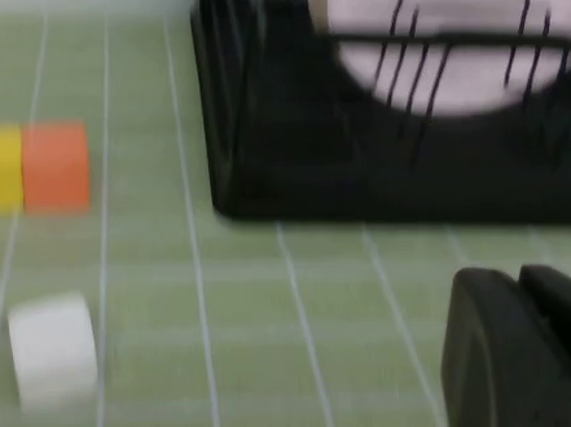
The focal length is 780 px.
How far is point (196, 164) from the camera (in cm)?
49.0
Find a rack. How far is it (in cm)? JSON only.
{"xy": [304, 145], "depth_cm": 48.4}
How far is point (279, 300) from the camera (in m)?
0.392
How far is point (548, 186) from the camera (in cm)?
44.7
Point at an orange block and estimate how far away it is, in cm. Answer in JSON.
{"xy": [53, 148], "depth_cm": 43.7}
